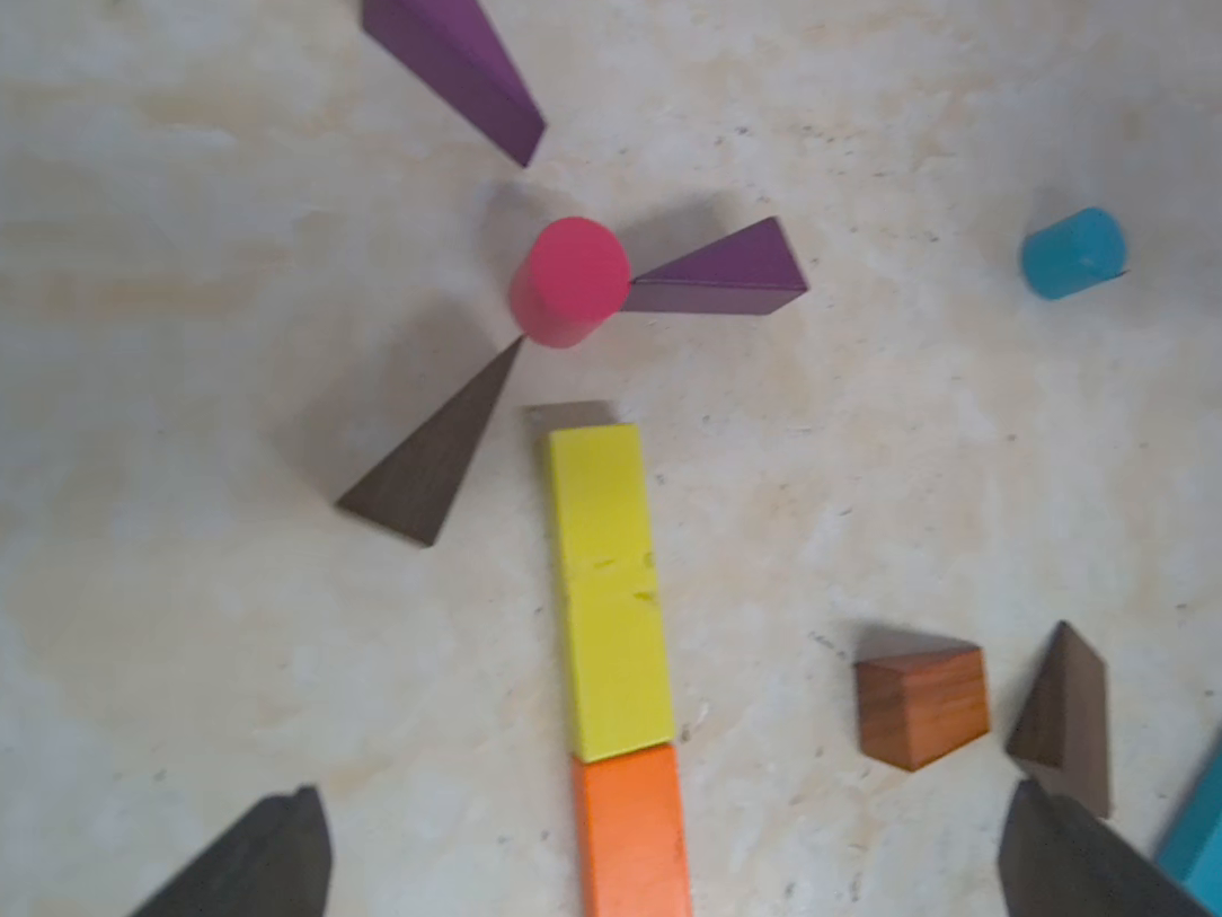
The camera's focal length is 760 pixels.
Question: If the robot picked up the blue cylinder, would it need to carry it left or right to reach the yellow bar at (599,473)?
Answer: left

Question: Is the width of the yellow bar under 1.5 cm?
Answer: no

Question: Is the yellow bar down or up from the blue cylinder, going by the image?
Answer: down

